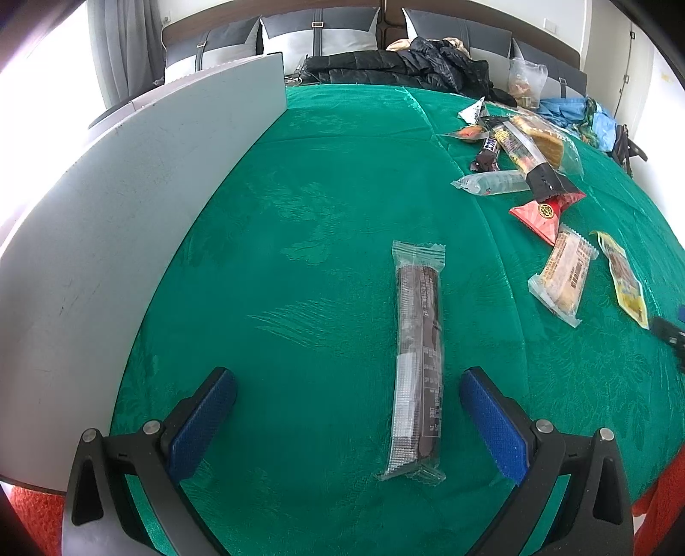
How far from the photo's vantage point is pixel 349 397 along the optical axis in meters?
0.109

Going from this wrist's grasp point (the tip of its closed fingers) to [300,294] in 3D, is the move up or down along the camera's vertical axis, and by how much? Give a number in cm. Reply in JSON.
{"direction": "up", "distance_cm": 3.4}

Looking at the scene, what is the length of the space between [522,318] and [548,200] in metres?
0.114

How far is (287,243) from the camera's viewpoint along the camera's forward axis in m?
0.160

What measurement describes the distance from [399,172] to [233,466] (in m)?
0.235

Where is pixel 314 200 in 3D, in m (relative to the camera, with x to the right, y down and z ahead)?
(-0.023, -0.068, 0.185)

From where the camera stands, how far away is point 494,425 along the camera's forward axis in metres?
0.072

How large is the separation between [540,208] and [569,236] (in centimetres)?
3.2

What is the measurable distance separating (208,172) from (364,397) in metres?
0.203

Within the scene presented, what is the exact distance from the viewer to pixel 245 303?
136 mm

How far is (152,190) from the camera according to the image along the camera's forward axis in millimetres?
122

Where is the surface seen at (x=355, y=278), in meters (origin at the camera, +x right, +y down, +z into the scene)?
(0.005, -0.008, 0.144)

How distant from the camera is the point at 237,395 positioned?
0.108 meters

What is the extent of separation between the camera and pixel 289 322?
0.424 ft

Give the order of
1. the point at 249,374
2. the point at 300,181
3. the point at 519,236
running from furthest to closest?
the point at 300,181 → the point at 519,236 → the point at 249,374

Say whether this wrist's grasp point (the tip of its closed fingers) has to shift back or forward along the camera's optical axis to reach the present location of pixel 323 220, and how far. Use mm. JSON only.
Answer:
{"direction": "forward", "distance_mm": 41}

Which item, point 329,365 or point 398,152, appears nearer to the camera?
point 329,365

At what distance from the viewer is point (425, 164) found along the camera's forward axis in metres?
0.218

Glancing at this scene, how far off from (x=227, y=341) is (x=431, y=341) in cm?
9.8

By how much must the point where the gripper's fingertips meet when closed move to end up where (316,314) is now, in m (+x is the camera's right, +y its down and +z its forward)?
(-0.014, -0.024, 0.002)

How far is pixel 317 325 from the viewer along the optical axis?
12.9cm

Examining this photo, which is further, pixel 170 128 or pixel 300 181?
pixel 300 181

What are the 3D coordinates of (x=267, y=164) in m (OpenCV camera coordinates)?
(-0.074, -0.122, 0.221)

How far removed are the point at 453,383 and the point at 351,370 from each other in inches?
1.89

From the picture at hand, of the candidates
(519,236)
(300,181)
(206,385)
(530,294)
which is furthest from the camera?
(300,181)

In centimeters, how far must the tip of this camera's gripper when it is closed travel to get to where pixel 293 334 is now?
2.9
